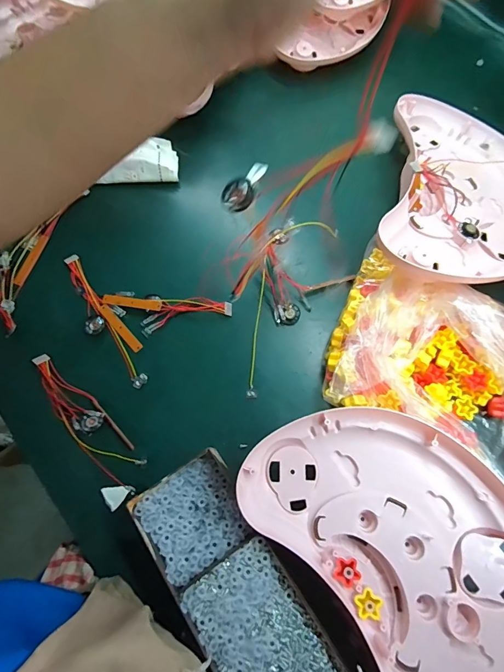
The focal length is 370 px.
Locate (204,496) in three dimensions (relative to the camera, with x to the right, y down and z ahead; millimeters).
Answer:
(-53, 179, 407)

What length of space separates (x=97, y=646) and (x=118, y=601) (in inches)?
3.12

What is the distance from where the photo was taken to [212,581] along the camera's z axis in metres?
0.360

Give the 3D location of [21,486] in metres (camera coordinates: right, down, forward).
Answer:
(-0.706, 0.460, 1.119)

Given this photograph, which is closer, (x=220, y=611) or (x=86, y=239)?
(x=220, y=611)

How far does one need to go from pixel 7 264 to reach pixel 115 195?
0.590 feet

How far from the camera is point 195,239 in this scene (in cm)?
53.6

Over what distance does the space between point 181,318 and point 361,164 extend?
391 millimetres

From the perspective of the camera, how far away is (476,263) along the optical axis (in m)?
0.465

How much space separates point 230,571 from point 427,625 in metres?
0.195

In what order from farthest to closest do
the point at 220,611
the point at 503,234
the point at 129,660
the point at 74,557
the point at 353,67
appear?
the point at 353,67 > the point at 503,234 > the point at 74,557 > the point at 220,611 > the point at 129,660

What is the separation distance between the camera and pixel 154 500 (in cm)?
39.0

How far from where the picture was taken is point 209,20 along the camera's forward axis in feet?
0.533

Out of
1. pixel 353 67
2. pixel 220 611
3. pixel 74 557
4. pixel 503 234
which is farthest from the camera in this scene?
pixel 353 67

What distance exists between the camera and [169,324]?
0.488 meters

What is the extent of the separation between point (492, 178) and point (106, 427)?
63.3cm

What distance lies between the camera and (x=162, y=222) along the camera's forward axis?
54.1 centimetres

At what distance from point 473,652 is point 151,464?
0.370 m

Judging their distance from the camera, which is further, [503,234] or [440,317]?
[503,234]

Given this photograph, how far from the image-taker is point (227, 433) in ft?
1.467

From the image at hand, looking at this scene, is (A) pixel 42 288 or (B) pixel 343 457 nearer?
(B) pixel 343 457

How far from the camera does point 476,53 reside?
68.9 cm

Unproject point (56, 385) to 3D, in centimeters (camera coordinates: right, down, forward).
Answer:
(-24.7, 6.3, 46.3)
